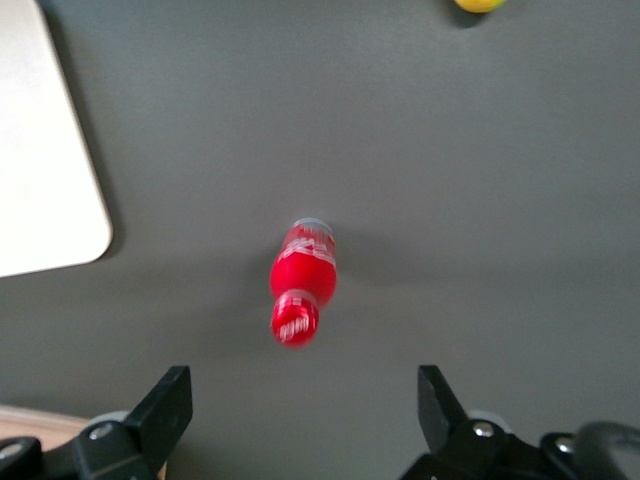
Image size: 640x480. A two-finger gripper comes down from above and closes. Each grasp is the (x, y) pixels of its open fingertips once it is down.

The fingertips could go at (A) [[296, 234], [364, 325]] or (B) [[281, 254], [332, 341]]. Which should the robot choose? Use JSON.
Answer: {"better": "B", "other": "slips"}

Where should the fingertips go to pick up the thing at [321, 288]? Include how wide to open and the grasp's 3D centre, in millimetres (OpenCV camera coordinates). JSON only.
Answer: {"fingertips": [[258, 288], [337, 296]], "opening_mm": 49, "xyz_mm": [-16, 32, 240]}

